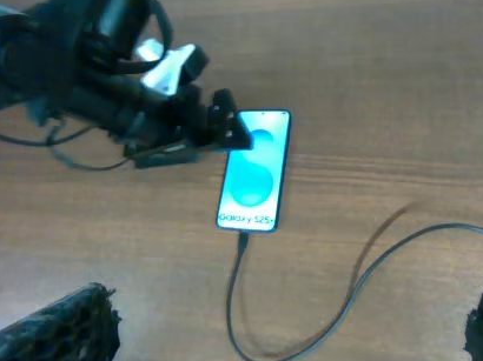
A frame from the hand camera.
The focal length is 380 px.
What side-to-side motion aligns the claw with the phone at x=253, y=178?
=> 5.4cm left
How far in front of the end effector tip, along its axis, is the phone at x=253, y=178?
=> 34.7cm
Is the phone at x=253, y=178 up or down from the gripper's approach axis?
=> down
